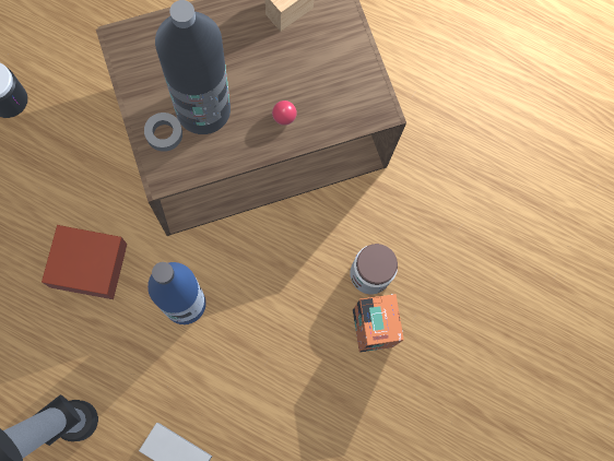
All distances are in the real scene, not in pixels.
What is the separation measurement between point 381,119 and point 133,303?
55.0 cm

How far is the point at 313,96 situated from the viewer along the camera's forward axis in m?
1.296

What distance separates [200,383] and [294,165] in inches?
17.12

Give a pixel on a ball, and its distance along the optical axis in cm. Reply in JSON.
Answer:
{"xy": [284, 113], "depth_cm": 124.7}

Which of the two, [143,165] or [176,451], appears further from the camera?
[176,451]

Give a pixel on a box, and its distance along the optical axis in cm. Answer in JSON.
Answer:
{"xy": [84, 262], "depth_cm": 138.9}

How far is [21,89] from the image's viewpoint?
147.3 centimetres

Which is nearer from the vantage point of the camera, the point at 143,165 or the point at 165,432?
the point at 143,165

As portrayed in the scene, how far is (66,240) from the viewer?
55.00 inches

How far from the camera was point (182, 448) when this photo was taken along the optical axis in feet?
4.417

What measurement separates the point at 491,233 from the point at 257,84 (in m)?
0.528

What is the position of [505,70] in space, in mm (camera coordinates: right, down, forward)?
(393, -317, 1575)

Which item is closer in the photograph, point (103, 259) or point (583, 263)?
point (103, 259)

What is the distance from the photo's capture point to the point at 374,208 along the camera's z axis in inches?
58.90

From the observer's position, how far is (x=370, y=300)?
132.4 cm

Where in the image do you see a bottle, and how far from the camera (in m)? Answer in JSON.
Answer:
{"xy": [193, 68], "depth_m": 1.044}

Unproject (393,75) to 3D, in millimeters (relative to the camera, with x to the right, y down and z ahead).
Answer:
(170, -303, 1562)

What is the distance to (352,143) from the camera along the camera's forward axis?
1517 millimetres

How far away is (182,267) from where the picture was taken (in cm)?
125.3

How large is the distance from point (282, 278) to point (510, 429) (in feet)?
1.598
